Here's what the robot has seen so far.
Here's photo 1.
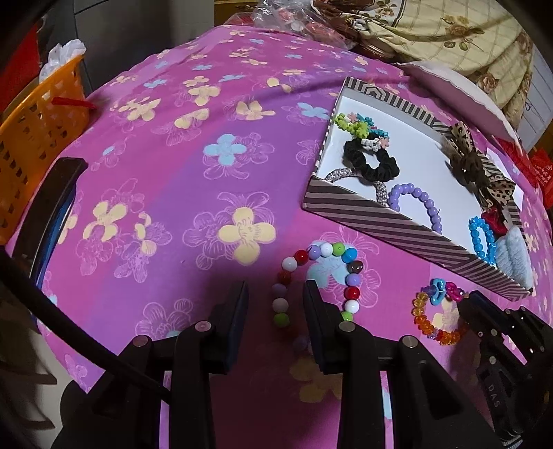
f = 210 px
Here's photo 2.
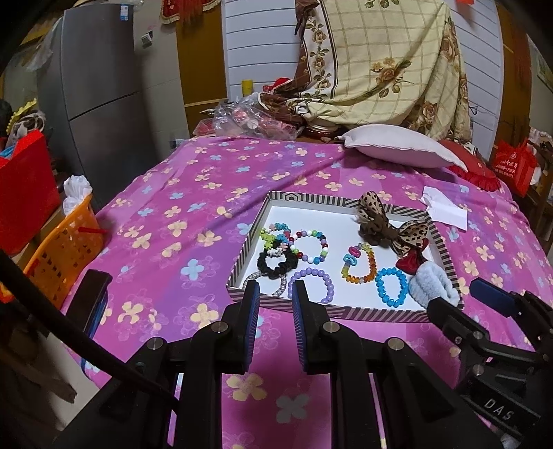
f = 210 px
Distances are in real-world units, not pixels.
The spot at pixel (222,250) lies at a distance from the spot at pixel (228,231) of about 4.6 centimetres.
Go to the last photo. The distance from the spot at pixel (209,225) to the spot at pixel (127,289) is 19.4 centimetres.
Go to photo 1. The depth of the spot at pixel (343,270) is 14.1 centimetres.
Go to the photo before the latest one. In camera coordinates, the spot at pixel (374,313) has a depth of 12.8 centimetres.
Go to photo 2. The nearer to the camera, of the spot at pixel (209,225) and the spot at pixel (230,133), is the spot at pixel (209,225).
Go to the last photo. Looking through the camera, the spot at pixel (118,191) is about 99.7 centimetres away.
